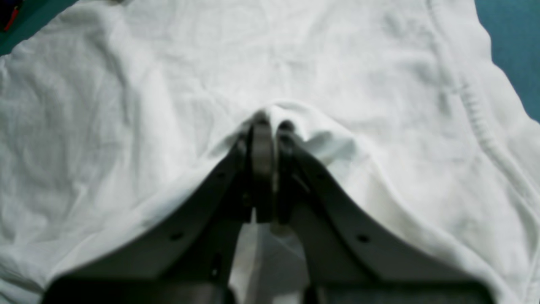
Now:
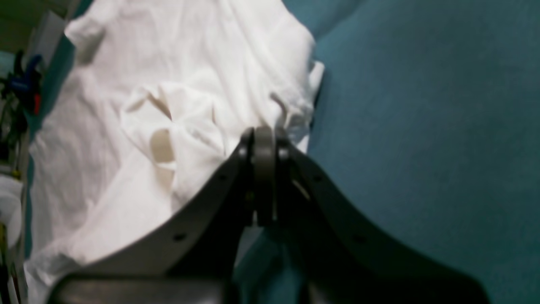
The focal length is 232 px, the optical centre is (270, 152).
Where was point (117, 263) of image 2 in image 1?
on the gripper
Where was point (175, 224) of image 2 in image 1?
on the gripper
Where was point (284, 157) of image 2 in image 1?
on the gripper
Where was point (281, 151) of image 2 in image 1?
on the gripper
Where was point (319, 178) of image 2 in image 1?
on the gripper
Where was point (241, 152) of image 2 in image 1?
on the gripper
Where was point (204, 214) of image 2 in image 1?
on the gripper
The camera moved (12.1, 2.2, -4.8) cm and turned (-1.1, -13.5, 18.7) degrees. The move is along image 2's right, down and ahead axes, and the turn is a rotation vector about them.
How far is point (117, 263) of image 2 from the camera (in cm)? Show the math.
Match in image 1: it moves with the camera, so can't triangulate
Estimated depth ≈ 4.8 cm
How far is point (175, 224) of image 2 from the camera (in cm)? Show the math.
Match in image 1: it moves with the camera, so can't triangulate
Estimated depth ≈ 6.1 cm
